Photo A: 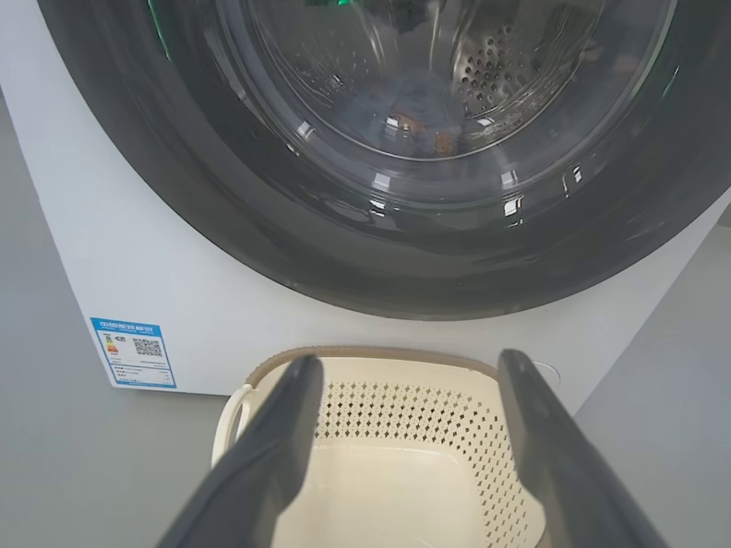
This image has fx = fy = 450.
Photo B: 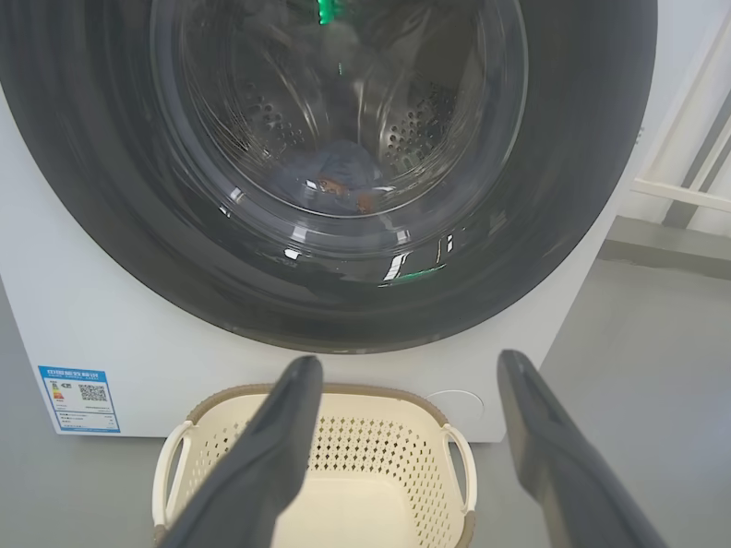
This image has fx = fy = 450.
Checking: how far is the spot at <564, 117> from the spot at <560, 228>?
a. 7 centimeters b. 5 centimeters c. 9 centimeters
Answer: c. 9 centimeters
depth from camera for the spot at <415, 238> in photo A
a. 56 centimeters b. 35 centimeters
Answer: b. 35 centimeters
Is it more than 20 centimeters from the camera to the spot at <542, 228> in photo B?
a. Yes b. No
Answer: a. Yes
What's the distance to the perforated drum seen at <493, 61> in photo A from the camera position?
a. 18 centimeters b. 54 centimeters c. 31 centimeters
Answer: c. 31 centimeters
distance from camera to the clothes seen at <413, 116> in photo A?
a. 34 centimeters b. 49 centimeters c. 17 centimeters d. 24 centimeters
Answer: a. 34 centimeters
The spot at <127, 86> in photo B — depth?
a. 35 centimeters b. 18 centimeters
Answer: a. 35 centimeters
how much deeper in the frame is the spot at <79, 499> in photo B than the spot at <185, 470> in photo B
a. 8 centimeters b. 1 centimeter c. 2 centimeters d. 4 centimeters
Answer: a. 8 centimeters
